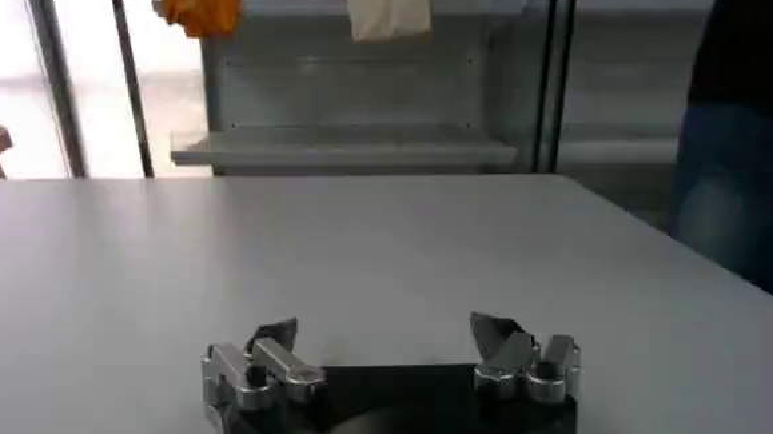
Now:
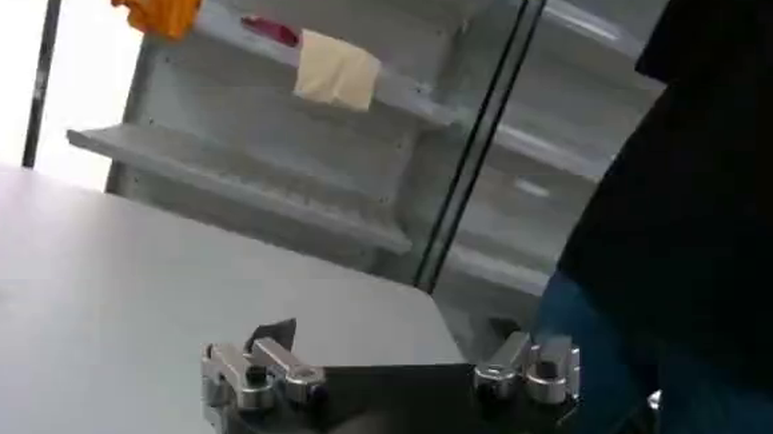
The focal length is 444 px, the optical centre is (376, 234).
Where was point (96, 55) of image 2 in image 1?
[168, 85]
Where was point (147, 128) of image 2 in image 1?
[231, 131]
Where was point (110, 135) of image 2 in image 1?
[203, 145]
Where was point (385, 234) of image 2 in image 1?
[484, 150]
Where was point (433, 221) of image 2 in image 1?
[533, 122]
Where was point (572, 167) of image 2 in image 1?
[674, 3]
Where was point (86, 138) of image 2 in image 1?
[185, 153]
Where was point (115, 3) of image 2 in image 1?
[170, 22]
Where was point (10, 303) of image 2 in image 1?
[194, 263]
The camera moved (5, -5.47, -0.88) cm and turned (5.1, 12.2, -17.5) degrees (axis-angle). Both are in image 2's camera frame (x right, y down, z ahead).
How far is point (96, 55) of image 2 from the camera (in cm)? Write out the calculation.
Match in image 1: (168, 85)
Lens distortion: small
Without the rotation = (168, 85) rotated by (-5.1, -12.2, 17.5) degrees = (106, 38)
Disparity in y = 38 - 55 = -17 px
Pixels from centre = 38 - 234 = -196 px
Depth = (focal length * move down - pixels from centre * move ahead) / disparity = (444 * (-5.47) - (-196) * (-0.88)) / (-17) = (-2428.68 - 172.48) / (-17) = -2601.16 / (-17) = 153.0 cm
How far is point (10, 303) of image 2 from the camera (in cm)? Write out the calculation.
Match in image 1: (194, 263)
Lens distortion: small
Without the rotation = (194, 263) rotated by (-5.1, -12.2, 17.5) degrees = (64, 229)
Disparity in y = 229 - 303 = -74 px
Pixels from centre = 229 - 234 = -5 px
Depth = (focal length * move down - pixels from centre * move ahead) / disparity = (444 * (-5.47) - (-5) * (-0.88)) / (-74) = (-2428.68 - 4.4) / (-74) = -2433.08 / (-74) = 32.9 cm
